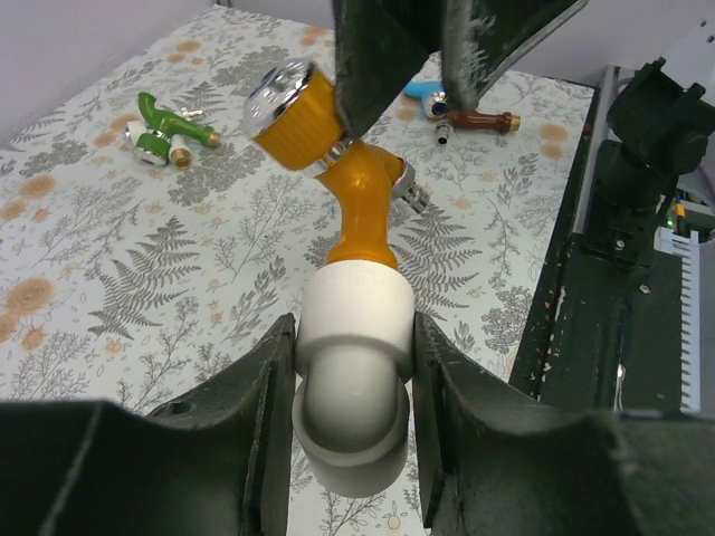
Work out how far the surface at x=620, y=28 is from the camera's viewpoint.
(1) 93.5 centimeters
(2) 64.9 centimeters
(2) 64.9 centimeters

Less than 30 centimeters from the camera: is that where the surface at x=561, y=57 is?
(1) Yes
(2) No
(2) No

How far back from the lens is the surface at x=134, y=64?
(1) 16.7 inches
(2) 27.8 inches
(2) 27.8 inches

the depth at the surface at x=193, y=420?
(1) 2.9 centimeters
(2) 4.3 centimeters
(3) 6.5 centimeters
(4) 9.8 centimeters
(3) 6.5 centimeters

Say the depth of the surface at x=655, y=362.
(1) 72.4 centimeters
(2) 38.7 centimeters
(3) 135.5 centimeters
(2) 38.7 centimeters

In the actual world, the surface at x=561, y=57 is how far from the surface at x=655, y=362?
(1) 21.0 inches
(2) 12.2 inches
(1) 21.0 inches

